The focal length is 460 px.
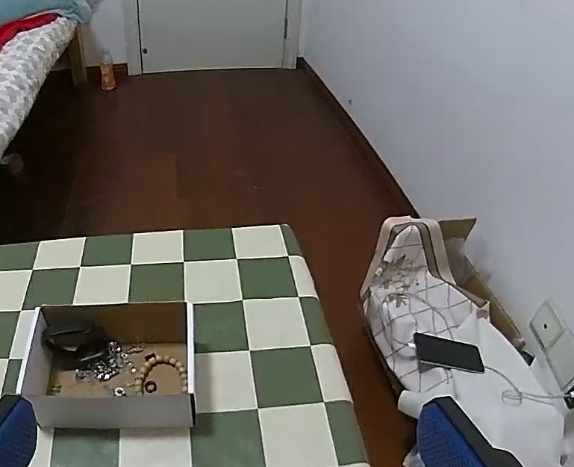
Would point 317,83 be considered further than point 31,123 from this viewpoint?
Yes

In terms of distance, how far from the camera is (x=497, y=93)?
95.2 centimetres

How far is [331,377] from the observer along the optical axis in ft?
1.675

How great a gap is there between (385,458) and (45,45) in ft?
5.322

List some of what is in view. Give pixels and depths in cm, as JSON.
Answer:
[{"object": "phone", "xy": [448, 353], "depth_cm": 84.1}]

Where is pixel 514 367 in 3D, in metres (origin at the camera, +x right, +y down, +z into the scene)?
(0.459, 0.251, 0.808)

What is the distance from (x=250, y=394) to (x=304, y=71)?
2.205m

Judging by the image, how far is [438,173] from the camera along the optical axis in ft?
4.131

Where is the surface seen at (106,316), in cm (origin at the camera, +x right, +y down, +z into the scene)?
(-19.8, 9.0, 47.5)

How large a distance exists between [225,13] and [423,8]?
1314 millimetres

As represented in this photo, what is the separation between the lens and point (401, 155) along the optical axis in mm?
1470

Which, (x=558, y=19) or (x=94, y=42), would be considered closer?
(x=558, y=19)

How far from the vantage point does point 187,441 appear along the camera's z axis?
0.428 metres

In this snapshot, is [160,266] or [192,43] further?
[192,43]

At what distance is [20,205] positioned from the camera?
4.486 feet

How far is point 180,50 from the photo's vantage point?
7.438ft

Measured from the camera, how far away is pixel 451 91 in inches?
44.75

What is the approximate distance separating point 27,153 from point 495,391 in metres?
1.779
